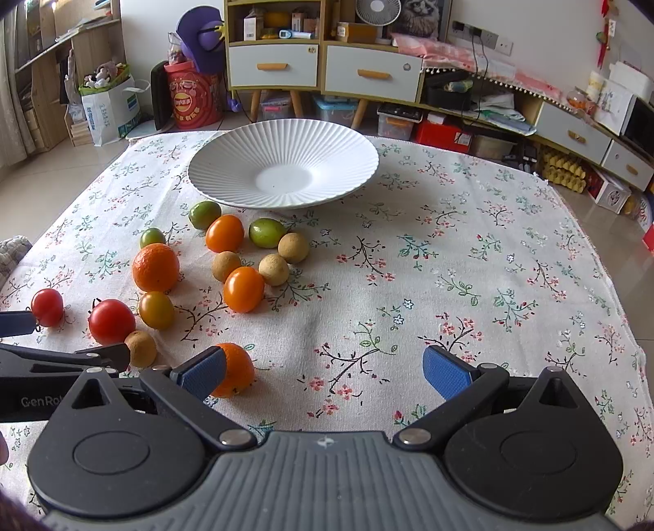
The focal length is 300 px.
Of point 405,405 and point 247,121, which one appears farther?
point 247,121

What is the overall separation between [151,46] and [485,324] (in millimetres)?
1828

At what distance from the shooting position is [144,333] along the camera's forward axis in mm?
191

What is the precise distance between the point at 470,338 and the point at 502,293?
2.58 inches

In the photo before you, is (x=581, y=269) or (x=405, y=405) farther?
(x=581, y=269)

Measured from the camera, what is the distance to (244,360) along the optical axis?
0.573 ft

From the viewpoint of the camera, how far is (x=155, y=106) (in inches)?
42.00

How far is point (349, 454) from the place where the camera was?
50 mm

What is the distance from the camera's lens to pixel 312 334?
0.220 metres

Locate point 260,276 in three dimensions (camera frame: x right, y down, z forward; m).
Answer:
(-0.047, -0.001, 0.226)

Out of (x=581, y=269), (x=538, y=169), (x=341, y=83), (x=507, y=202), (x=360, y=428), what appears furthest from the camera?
(x=538, y=169)

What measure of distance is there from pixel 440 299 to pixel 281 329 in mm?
133

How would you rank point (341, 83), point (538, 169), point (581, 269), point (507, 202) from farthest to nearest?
point (538, 169) → point (341, 83) → point (507, 202) → point (581, 269)

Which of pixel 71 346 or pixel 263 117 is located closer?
pixel 71 346

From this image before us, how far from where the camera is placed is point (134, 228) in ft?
0.948

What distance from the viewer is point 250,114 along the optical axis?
1.177 meters

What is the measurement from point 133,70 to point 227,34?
2.508ft

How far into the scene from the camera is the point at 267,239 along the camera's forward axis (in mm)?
259

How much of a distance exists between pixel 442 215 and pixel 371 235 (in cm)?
9.5

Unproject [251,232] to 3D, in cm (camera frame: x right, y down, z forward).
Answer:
(-6.5, -4.0, 26.4)

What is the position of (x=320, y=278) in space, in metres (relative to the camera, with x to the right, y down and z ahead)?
(-0.003, 0.001, 0.253)

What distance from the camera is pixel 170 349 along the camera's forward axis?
203mm

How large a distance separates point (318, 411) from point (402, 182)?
0.292 metres
